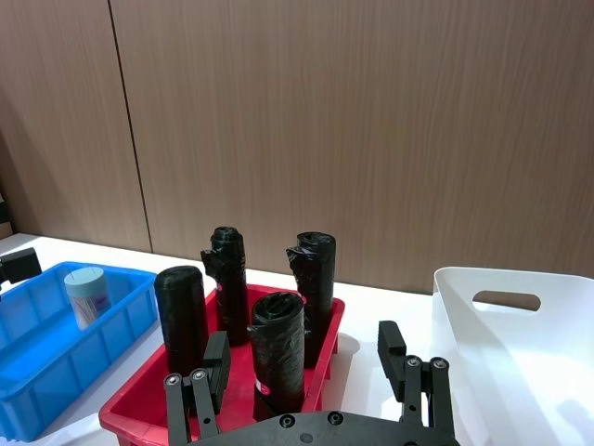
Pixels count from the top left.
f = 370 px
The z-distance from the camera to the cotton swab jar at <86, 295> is 494 mm.
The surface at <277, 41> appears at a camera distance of 541 mm.
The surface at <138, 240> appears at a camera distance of 769 mm.
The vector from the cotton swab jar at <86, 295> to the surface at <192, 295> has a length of 240 mm.
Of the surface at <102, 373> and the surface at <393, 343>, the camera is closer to the surface at <393, 343>.
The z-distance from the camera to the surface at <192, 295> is 345 mm.
